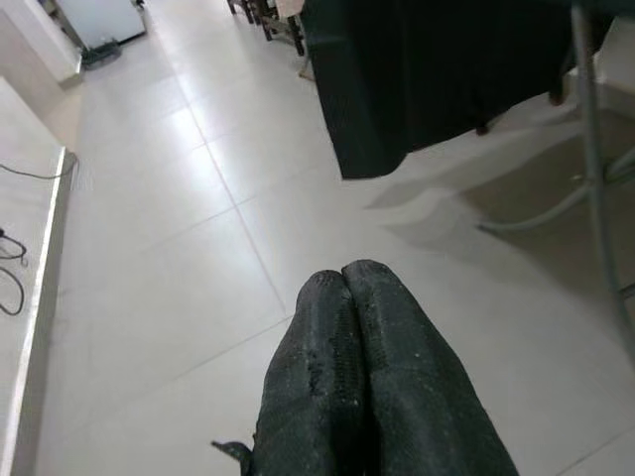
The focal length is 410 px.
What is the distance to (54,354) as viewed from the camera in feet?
3.604

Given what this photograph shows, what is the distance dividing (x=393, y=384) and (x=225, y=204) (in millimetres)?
1364

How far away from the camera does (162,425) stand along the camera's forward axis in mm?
885

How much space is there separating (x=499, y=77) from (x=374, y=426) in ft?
3.560

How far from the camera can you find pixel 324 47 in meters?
0.780

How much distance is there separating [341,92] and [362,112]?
0.060 meters

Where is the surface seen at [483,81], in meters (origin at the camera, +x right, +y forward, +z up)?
(0.378, 0.955, 0.373)

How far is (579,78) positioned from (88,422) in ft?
3.884

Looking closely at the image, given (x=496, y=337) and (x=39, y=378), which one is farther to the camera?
(x=39, y=378)

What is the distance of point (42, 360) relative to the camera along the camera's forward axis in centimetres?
107.0

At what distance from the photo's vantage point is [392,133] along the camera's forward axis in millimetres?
926

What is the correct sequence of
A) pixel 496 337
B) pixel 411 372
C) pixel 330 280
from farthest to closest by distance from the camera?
1. pixel 496 337
2. pixel 330 280
3. pixel 411 372

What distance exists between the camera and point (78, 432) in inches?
36.34

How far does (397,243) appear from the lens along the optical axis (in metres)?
1.059

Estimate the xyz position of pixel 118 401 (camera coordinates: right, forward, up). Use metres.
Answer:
(-0.480, 0.953, -0.379)

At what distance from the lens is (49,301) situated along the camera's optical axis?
1.216m

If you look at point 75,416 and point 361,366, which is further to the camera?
point 75,416

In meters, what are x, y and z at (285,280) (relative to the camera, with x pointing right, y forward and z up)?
(-0.099, 1.079, -0.107)

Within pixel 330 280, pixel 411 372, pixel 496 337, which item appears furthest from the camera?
pixel 496 337

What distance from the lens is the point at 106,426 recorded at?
916 millimetres

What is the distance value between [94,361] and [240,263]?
44.8 centimetres

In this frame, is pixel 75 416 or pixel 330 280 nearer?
pixel 330 280

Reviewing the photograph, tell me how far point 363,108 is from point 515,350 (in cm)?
58.4
